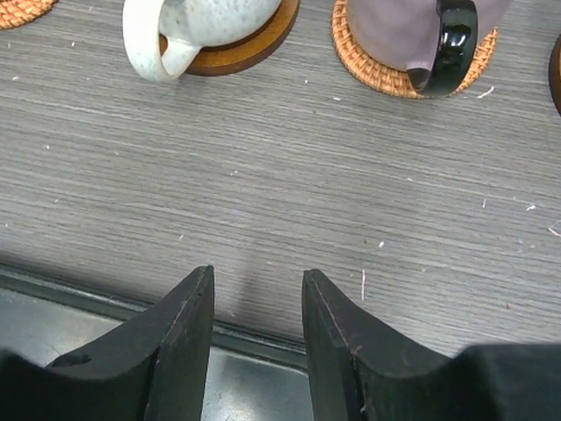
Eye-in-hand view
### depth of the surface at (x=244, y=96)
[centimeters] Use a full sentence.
Seen from the camera, the surface at (x=244, y=96) lies at a depth of 27.4 cm.

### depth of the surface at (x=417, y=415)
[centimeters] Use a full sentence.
Seen from the camera, the surface at (x=417, y=415) lies at a depth of 4.7 cm.

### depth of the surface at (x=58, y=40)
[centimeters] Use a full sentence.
Seen from the camera, the surface at (x=58, y=40) lies at a depth of 28.6 cm.

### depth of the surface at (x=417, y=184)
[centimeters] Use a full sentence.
Seen from the camera, the surface at (x=417, y=184) lies at a depth of 25.9 cm.

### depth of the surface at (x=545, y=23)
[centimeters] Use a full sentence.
Seen from the camera, the surface at (x=545, y=23) lies at a depth of 28.0 cm.

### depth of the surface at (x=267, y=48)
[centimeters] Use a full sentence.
Seen from the camera, the surface at (x=267, y=48) lies at a depth of 27.1 cm.

